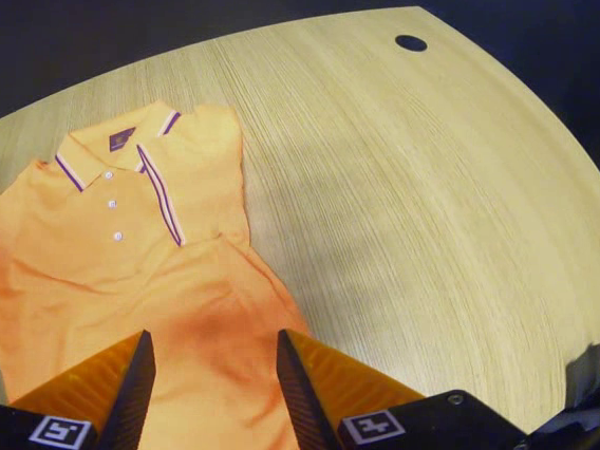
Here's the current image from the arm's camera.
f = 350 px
[request] What is the depth value of pixel (25, 319)? Use centimetres. No need to be exact.
[reply] 25 centimeters
[request] Camera distance of pixel (142, 144)? Use centimetres. No need to be exact.
[reply] 35 centimeters
[request] Pixel (210, 8) or pixel (318, 212): which one is nearer the camera?
[reply] Pixel (318, 212)
[request] Does pixel (51, 357) fall at a range of less than 40 centimeters from the camera?
[reply] Yes
[request] is pixel (246, 221) behind pixel (437, 98) depth-wise
[reply] No
